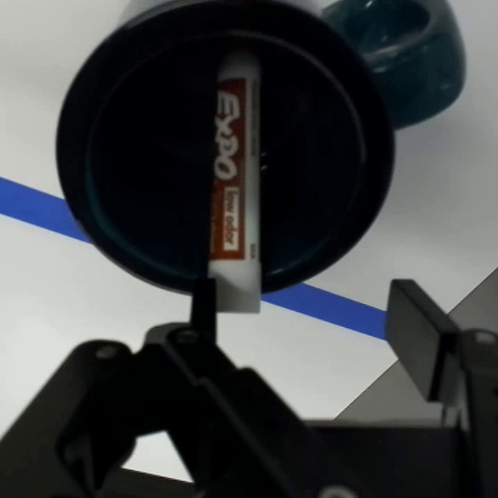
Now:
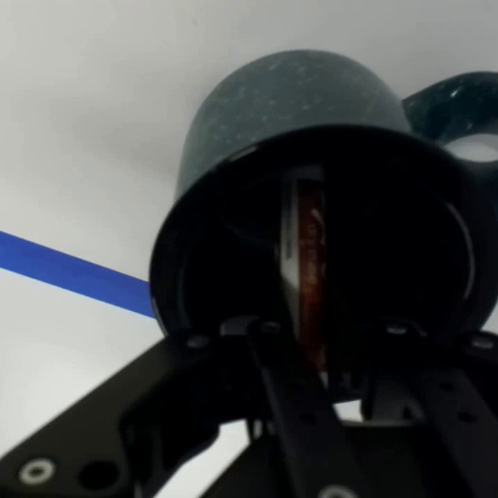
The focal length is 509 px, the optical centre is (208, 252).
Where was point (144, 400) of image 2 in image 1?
on the gripper
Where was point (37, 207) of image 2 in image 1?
[2, 142]
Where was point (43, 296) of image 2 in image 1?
[17, 231]
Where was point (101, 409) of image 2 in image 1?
on the gripper
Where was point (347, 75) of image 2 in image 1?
out of view
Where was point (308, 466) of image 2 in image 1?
on the gripper
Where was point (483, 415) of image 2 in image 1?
on the gripper
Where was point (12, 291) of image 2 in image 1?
out of view
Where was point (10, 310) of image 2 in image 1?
out of view
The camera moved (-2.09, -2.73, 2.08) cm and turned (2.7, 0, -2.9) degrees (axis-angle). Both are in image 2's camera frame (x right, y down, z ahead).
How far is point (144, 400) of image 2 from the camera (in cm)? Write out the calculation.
Same point in image 1: it moves with the camera, so can't triangulate
Depth by eye ≈ 9.9 cm
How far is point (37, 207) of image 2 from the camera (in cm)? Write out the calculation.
Same point in image 1: (2, 142)
Lens distortion: small
With the camera's turn undone = (2, 142) rotated by (-2.7, 0, 2.9) degrees = (9, 157)
Shift in y = 157 − 207 = -50 px
Pixels from centre = 157 − 252 = -95 px
Depth = (focal length × move down − pixels from centre × move ahead) ÷ shift = (509 × (-2.73) − (-95) × 2.08) ÷ (-50) = (-1389.57 − (-197.6)) ÷ (-50) = -1191.97 ÷ (-50) = 23.8 cm
